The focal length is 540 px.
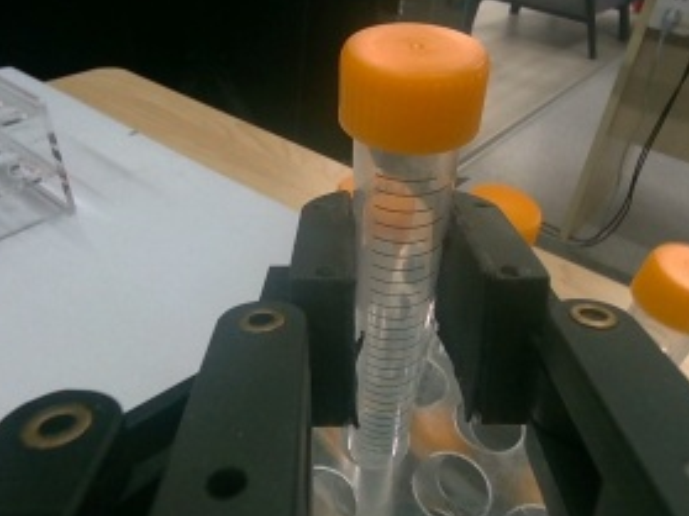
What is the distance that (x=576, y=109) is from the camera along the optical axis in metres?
2.340

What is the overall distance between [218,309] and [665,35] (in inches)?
49.41

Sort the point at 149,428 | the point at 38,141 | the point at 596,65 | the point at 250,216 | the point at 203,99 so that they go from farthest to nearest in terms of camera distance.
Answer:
the point at 596,65 → the point at 203,99 → the point at 250,216 → the point at 38,141 → the point at 149,428

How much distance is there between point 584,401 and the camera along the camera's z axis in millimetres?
62

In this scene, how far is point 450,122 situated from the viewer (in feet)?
0.231

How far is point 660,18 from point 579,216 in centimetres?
55.9

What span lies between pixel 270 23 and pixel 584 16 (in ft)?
7.714

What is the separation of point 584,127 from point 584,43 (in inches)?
52.99

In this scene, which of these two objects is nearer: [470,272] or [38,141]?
[470,272]

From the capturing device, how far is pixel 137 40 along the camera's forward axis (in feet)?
4.414

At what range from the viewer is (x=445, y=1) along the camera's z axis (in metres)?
1.626

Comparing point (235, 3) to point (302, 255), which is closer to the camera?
point (302, 255)

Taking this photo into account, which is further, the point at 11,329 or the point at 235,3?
the point at 235,3

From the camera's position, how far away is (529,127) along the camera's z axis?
2168mm

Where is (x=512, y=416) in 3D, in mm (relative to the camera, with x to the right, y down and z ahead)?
(26, 24, 83)

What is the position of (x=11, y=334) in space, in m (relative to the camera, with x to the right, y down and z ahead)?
(-0.160, 0.037, 0.262)

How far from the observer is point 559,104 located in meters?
2.382

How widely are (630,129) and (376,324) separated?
54.82 inches

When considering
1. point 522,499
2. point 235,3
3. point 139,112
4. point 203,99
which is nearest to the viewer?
point 522,499

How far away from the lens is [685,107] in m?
1.167

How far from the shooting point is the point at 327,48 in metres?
1.373

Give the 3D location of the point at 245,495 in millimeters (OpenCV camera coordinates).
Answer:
(-9, 21, 47)

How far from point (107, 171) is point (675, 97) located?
1.228m
